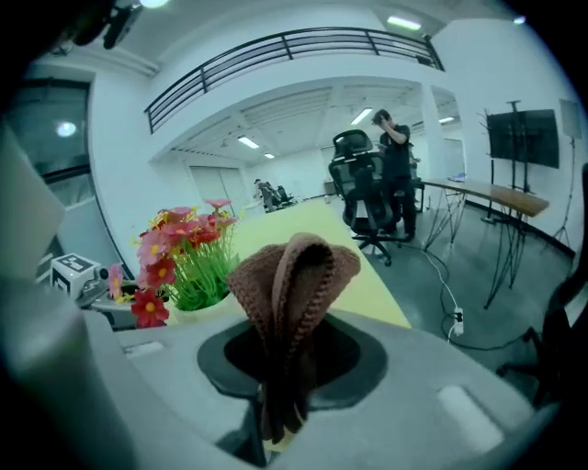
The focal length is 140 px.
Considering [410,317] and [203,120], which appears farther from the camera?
[203,120]

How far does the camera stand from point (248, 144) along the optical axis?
327.9cm

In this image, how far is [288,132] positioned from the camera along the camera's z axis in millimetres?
3954

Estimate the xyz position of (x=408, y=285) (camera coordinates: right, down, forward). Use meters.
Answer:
(0.977, 0.423, 0.974)

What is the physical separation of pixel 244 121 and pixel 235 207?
12.259 feet

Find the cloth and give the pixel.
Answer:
(295,275)

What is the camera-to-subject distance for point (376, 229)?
1.093 metres

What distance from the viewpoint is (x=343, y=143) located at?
914 mm

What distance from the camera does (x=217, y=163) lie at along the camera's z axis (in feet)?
14.106

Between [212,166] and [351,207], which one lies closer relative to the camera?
[351,207]

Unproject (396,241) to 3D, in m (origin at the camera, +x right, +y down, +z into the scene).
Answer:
(1.224, 0.056, 1.474)

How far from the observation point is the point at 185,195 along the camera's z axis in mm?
2884

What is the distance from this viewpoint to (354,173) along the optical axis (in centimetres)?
101.3

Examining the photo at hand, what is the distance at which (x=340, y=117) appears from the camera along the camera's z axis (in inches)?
129.34

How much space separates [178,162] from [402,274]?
4845 mm

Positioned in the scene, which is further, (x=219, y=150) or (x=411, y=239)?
(x=219, y=150)

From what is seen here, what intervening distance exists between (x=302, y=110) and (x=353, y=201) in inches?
124.53

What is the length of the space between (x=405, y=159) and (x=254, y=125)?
3.344 metres
